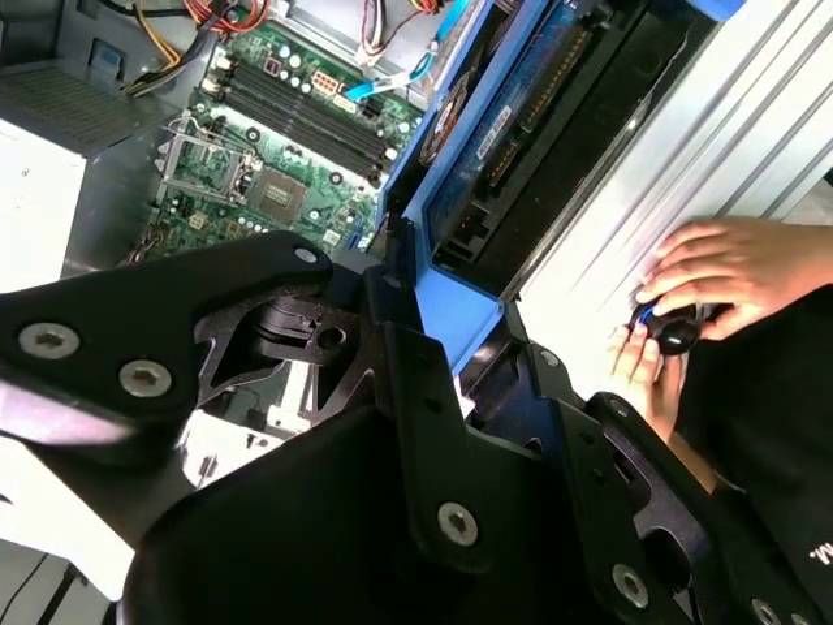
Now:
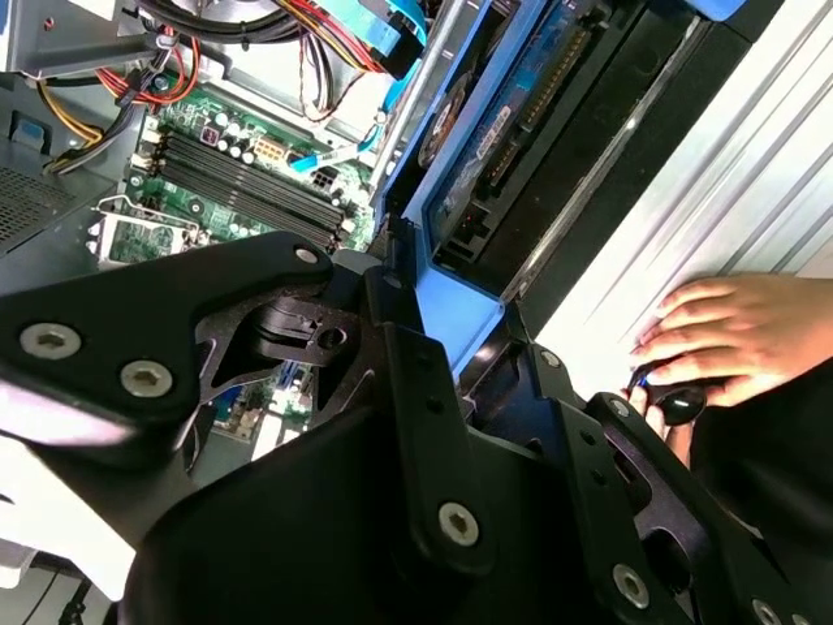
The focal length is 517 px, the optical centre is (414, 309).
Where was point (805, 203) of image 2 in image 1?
[792, 153]
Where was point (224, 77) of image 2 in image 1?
[288, 15]
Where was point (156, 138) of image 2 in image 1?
[227, 64]
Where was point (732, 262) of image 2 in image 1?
[726, 207]
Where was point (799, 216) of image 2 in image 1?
[787, 165]
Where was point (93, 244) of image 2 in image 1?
[161, 162]
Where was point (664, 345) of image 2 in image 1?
[665, 279]
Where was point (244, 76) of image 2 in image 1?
[305, 14]
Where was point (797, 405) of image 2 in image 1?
[780, 358]
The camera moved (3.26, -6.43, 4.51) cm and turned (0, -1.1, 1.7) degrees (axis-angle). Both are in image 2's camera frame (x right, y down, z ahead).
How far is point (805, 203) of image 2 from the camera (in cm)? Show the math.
In image 1: (792, 153)
Lens distortion: small
With the camera's turn undone = (792, 153) rotated by (0, 1.1, -1.7) degrees = (803, 139)
Disparity in y = 139 - 203 = -64 px
Pixels from centre = 139 - 309 = -170 px
Depth = (focal length * move down - pixels from centre * move ahead) / disparity = (517 * (-6.43) - (-170) * 4.51) / (-64) = (-3324.31 - (-766.7)) / (-64) = -2557.61 / (-64) = 40.0 cm
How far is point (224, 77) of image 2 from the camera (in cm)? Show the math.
In image 1: (288, 15)
Lens distortion: small
With the camera's turn undone = (288, 15) rotated by (0, 1.1, -1.7) degrees = (290, 20)
Disparity in x = 290 - 224 = 66 px
Pixels from centre = 290 - 414 = -124 px
Depth = (focal length * move right - pixels from centre * move ahead) / disparity = (517 * 3.26 - (-124) * 4.51) / 66 = (1685.42 - (-559.24)) / 66 = 2244.66 / 66 = 34.0 cm
